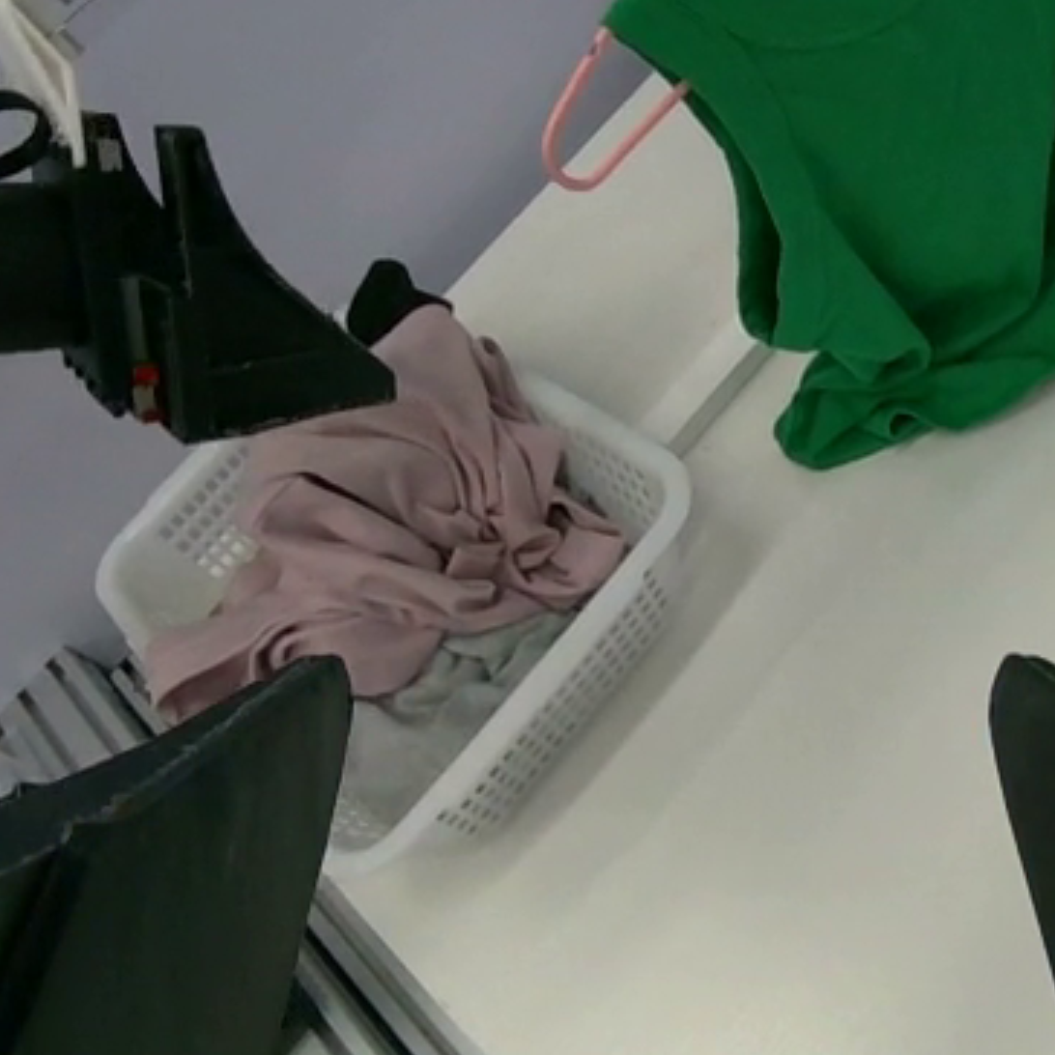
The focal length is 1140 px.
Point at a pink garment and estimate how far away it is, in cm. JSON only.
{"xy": [415, 520], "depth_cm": 60.3}
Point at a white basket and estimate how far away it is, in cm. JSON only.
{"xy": [163, 575], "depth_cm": 72.8}
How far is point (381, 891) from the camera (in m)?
0.63
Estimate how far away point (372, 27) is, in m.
0.83
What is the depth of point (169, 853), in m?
0.10
